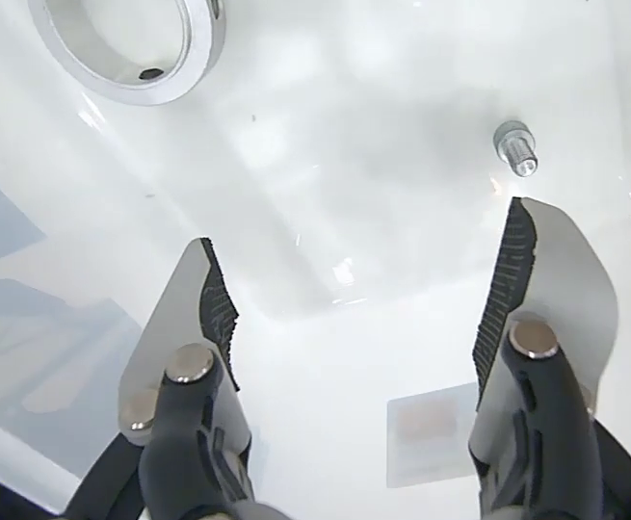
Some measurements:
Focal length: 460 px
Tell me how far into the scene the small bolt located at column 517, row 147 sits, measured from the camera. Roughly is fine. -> 14 cm
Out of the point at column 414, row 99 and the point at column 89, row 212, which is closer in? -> the point at column 414, row 99
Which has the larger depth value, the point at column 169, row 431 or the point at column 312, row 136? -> the point at column 312, row 136
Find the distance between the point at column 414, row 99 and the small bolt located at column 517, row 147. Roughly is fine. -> 4 cm
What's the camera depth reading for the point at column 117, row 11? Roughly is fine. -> 14 cm
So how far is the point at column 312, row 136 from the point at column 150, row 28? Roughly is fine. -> 6 cm
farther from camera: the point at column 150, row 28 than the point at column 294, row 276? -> no
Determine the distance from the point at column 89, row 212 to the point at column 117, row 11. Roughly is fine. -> 8 cm
